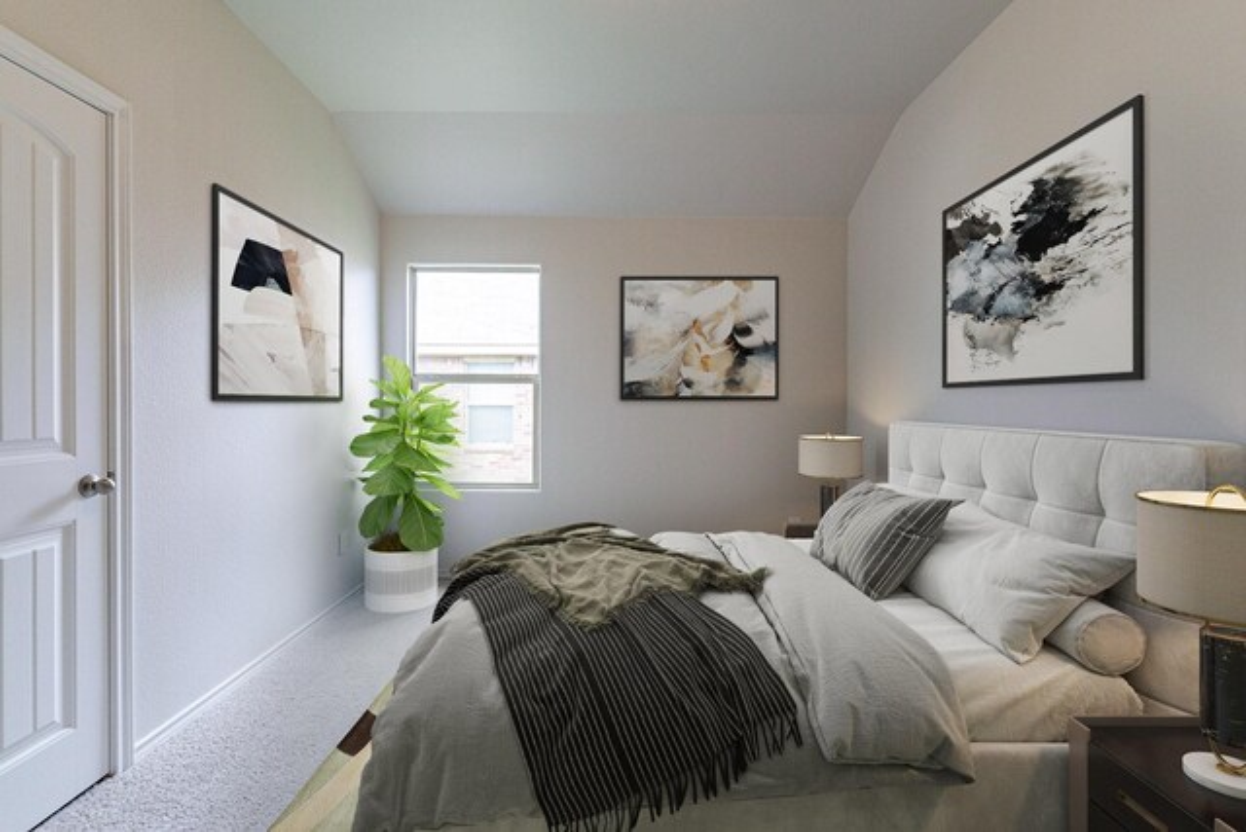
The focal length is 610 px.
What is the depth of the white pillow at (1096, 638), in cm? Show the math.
Endpoints: (1068, 616), (1141, 663)
Real size: about 22.0 cm
Size in pixels = sqrt((1141 - 1068)^2 + (663 - 616)^2) = 87 px
Distance = focal length * real size / size in pixels = 610 * 22.0 / 87 = 154.3 cm
